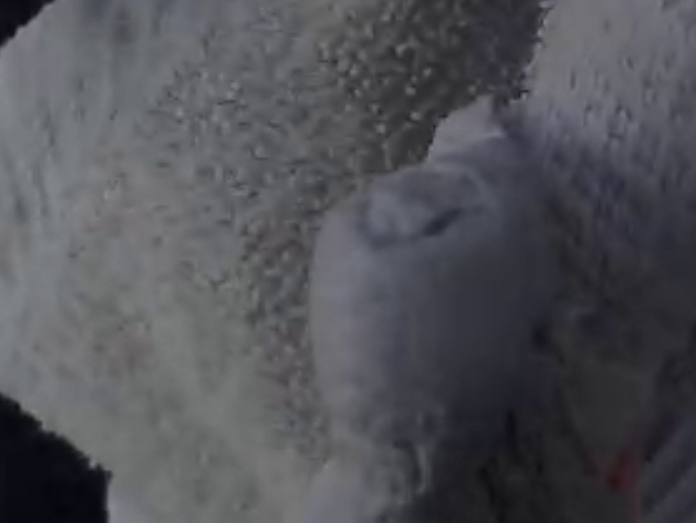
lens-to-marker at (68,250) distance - not in view
pixel (424,66) depth value - 144 mm
